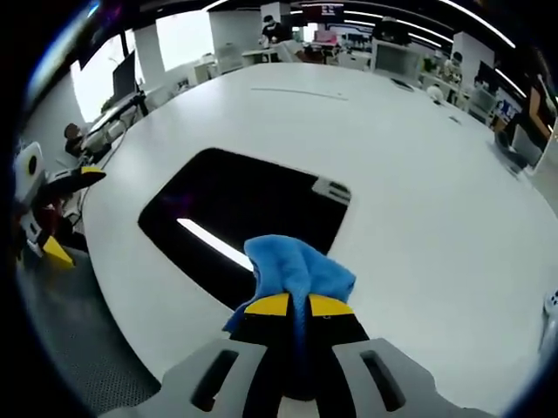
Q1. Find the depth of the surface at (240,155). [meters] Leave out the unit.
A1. 0.236

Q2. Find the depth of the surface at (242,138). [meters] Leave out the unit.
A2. 0.273

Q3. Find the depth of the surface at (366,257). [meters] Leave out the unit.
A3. 0.150

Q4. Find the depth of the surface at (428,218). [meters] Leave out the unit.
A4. 0.169

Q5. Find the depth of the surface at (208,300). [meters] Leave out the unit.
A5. 0.132

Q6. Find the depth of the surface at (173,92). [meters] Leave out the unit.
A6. 3.325

